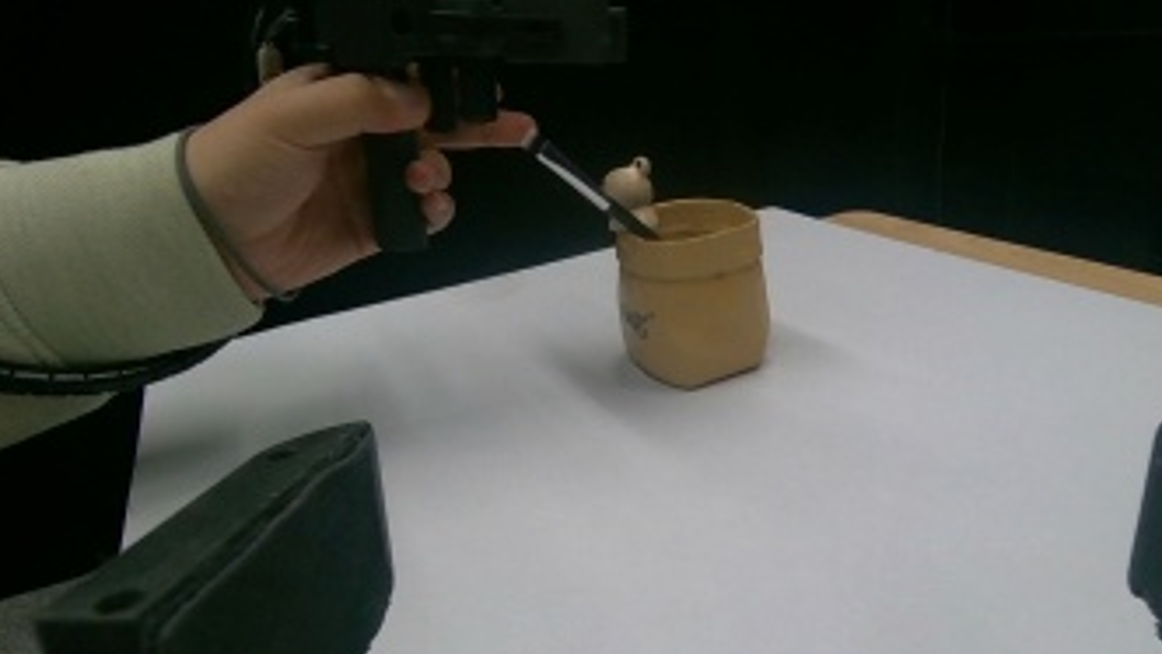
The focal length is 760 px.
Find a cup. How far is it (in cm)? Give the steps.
Position in the image: (691, 281)
Edges: (619, 297), (763, 290)
Span in pixels = √((763 - 619)² + (297 - 290)²) = 144 px
Real span ≈ 7.1 cm
Distance = focal length · real span / span in pixels = 760 · 7.1 / 144 = 37.5 cm
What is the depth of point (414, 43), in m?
0.268
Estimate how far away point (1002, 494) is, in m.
0.280
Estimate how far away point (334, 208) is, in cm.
34.1
